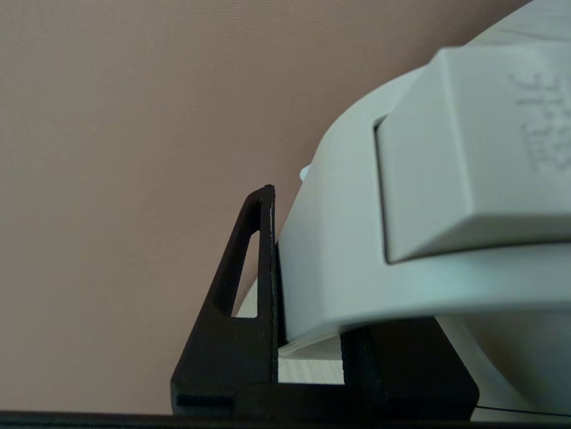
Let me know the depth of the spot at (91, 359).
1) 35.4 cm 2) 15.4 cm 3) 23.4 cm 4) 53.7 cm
4)
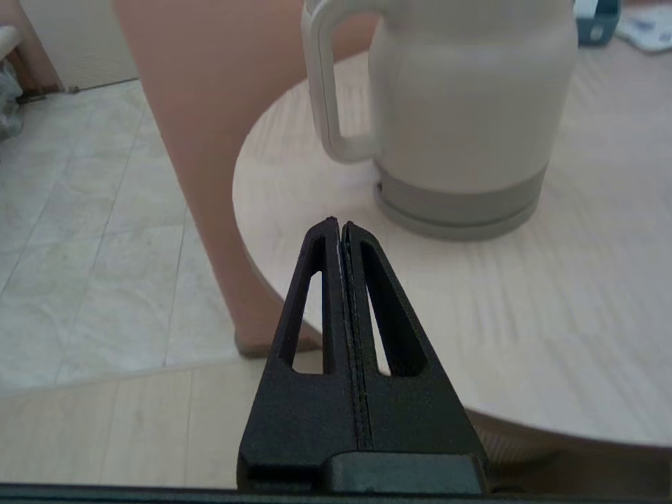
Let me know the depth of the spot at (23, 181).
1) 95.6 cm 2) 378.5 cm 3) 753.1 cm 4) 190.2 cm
4)
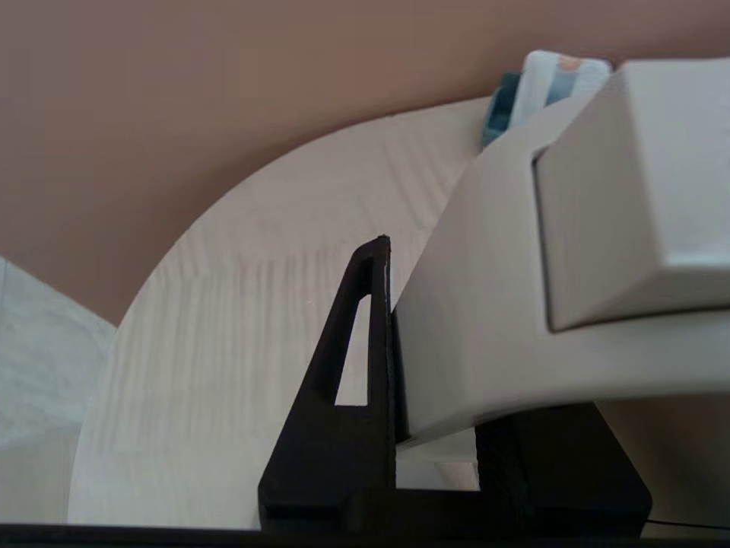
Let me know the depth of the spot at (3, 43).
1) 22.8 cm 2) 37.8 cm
2)
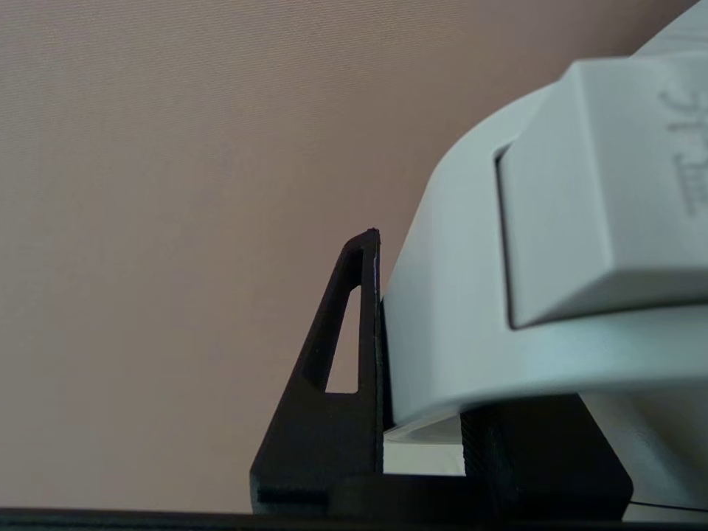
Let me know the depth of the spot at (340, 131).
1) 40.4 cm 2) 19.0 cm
1)
